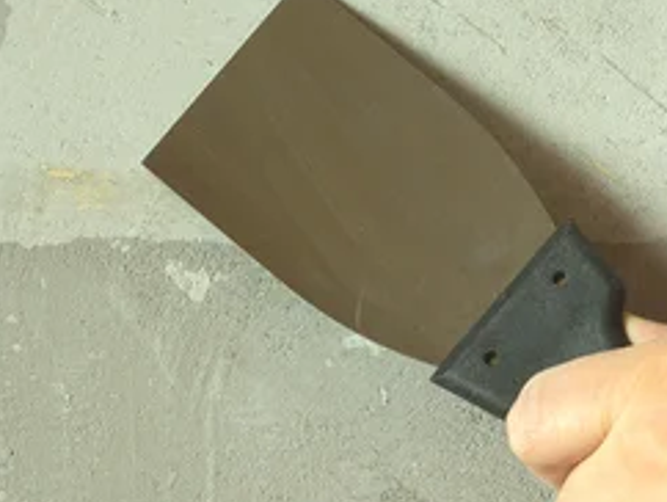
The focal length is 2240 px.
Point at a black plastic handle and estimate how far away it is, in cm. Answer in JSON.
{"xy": [538, 324], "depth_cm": 67.1}
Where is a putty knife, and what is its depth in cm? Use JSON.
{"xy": [387, 205], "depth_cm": 68.8}
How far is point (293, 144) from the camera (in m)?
0.684
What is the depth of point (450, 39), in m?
0.700
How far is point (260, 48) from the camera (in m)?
0.682
